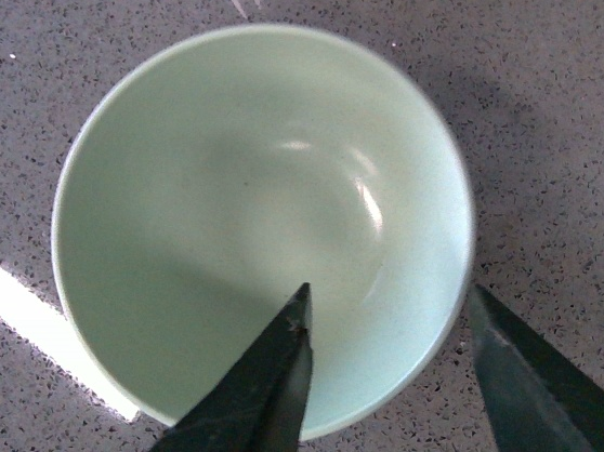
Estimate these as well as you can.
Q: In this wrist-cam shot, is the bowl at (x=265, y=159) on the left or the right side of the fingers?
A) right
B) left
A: B)
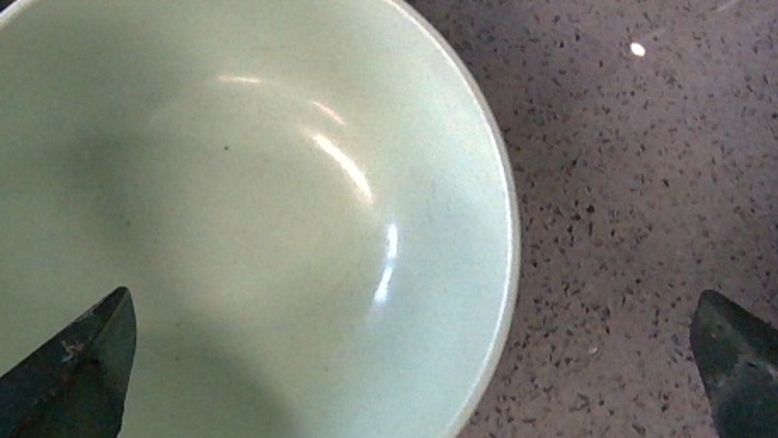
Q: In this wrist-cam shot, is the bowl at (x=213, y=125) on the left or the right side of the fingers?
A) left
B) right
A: A)
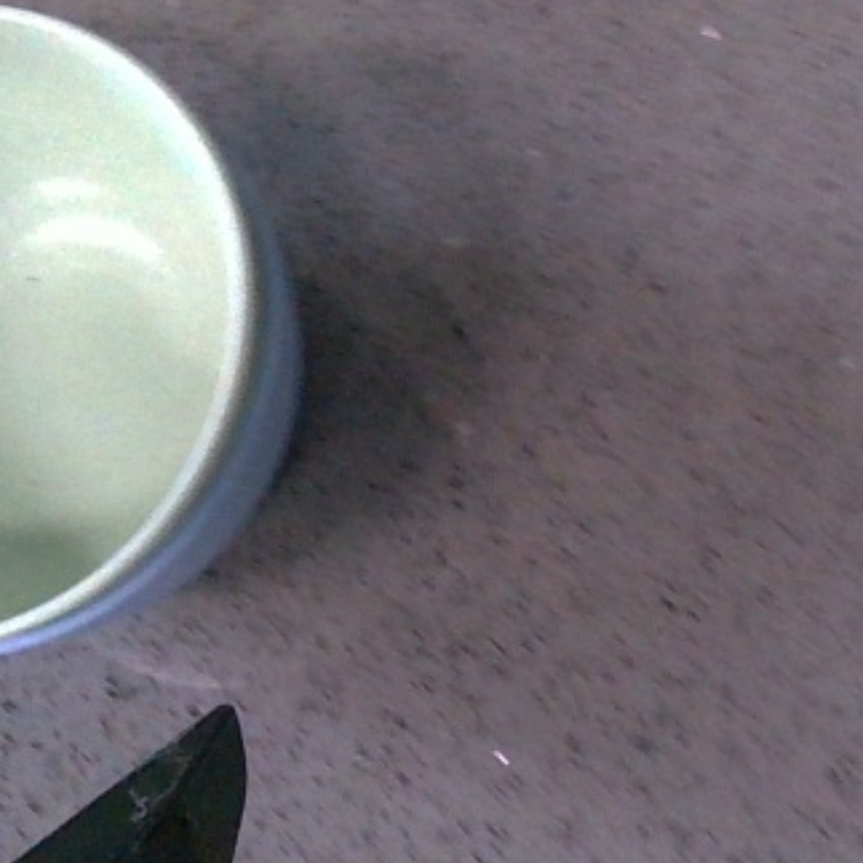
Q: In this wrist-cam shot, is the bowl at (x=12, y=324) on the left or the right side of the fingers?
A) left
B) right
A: A)
